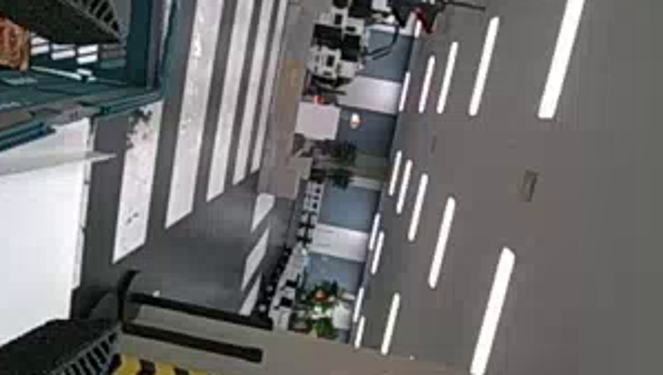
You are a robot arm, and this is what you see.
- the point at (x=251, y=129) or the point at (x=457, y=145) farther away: the point at (x=457, y=145)
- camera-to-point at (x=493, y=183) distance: 5.14 meters
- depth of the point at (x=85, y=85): 0.44 meters
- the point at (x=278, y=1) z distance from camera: 5.57 meters
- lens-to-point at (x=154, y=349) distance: 2.62 meters
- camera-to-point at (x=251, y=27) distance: 4.50 meters
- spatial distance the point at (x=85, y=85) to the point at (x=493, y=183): 5.07 meters
